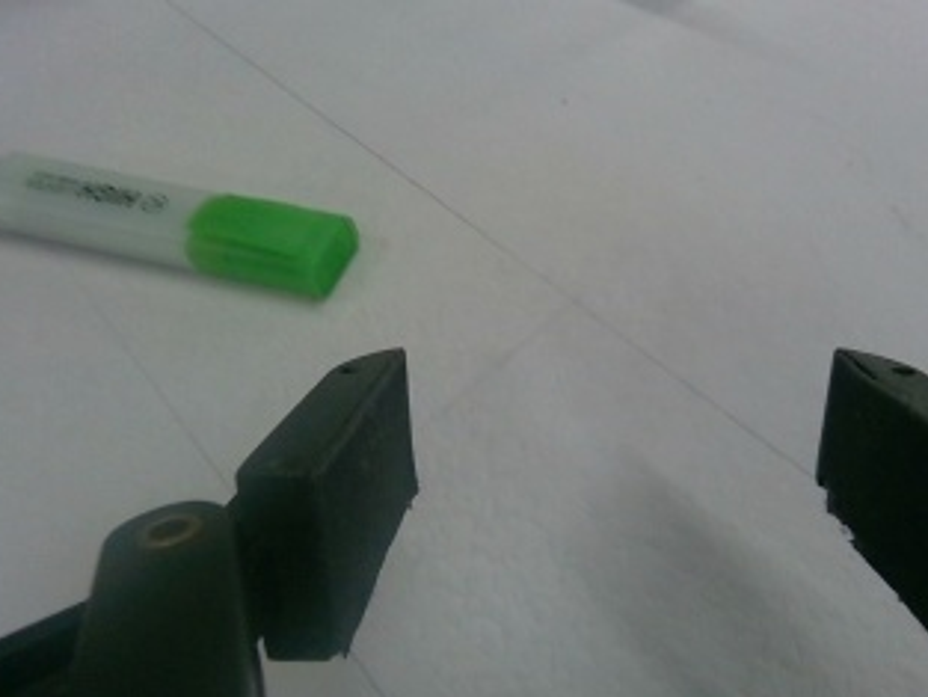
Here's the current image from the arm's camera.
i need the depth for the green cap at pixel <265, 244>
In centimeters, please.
16.7

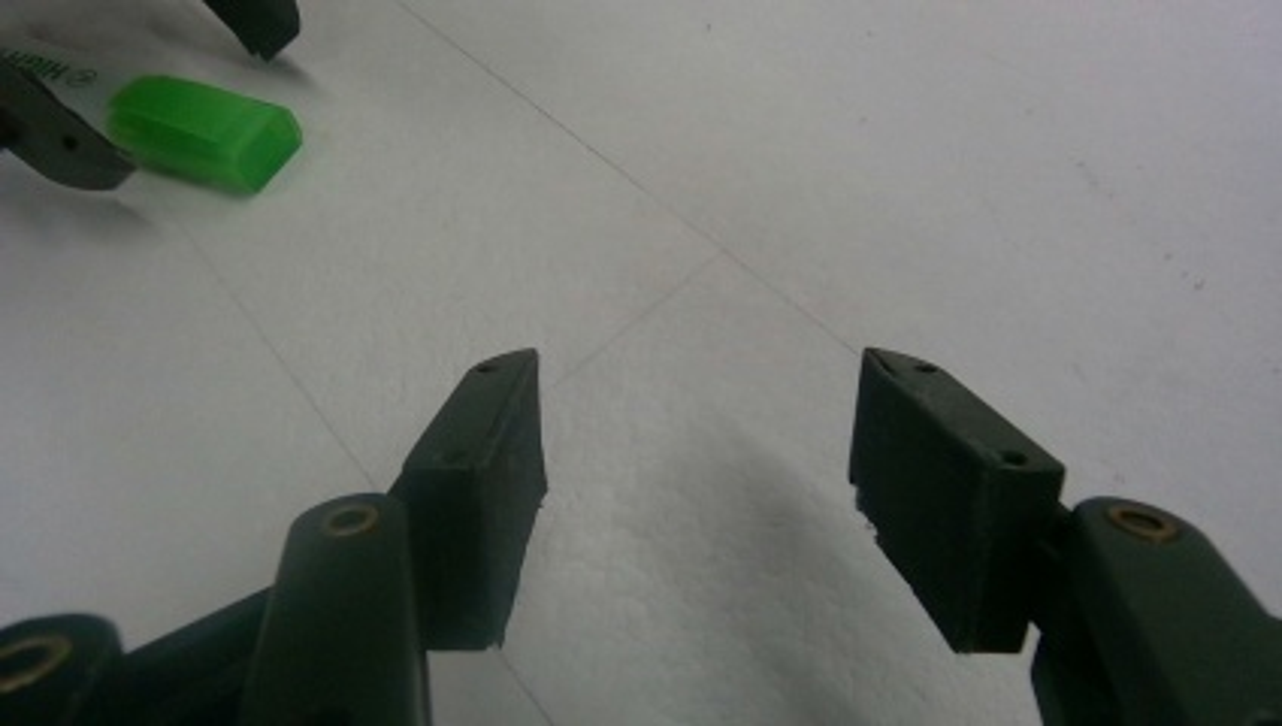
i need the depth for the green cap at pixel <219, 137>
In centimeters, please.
15.8

